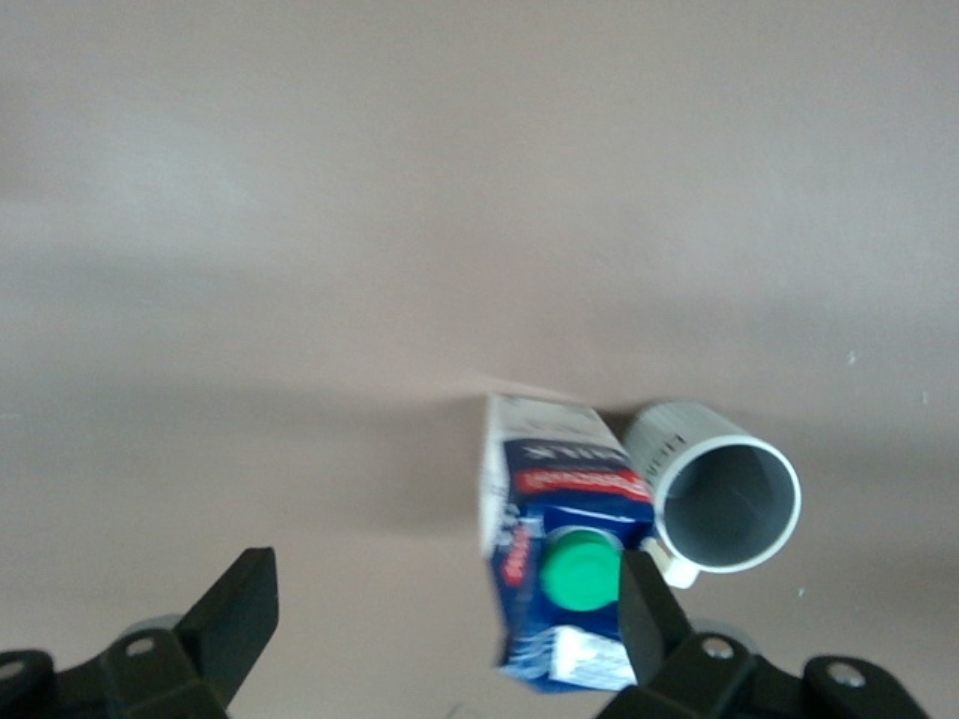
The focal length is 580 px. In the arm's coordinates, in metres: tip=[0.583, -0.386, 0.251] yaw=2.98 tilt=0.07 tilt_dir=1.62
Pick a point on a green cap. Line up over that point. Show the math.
Green cap: at (580, 568)
Where the gripper would land: (464, 399)
Offset right in the picture ≈ 0.048 m
Offset up in the picture ≈ -0.028 m
Picture right, in the arm's axes = (cos(yaw), sin(yaw)) = (cos(2.98), sin(2.98)) = (-0.987, 0.161)
Picture up, in the arm's axes = (-sin(yaw), cos(yaw)) = (-0.161, -0.987)
Move = offset right × picture right + offset up × picture up = 0.048 × (-0.987, 0.161) + (-0.028) × (-0.161, -0.987) = (-0.043, 0.035) m
New position = tip + move = (0.583, -0.386) + (-0.043, 0.035) = (0.540, -0.351) m
Distance to move = √((-0.043)² + 0.035²) = 0.055 m
Lined up before the move (within 0.02 m)? 0.055 ≥ 0.02, so no
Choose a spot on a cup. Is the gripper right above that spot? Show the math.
Cup: at (727, 498)
Where the gripper would land: (464, 399)
Offset right in the picture ≈ 0.175 m
Offset up in the picture ≈ -0.064 m
Picture right, in the arm's axes = (cos(yaw), sin(yaw)) = (cos(2.98), sin(2.98)) = (-0.987, 0.161)
Picture up, in the arm's axes = (-sin(yaw), cos(yaw)) = (-0.161, -0.987)
Move = offset right × picture right + offset up × picture up = 0.175 × (-0.987, 0.161) + (-0.064) × (-0.161, -0.987) = (-0.162, 0.091) m
New position = tip + move = (0.583, -0.386) + (-0.162, 0.091) = (0.421, -0.295) m
Distance to move = √((-0.162)² + 0.091²) = 0.186 m
Lined up (within 0.02 m)? 0.186 ≥ 0.02, so no
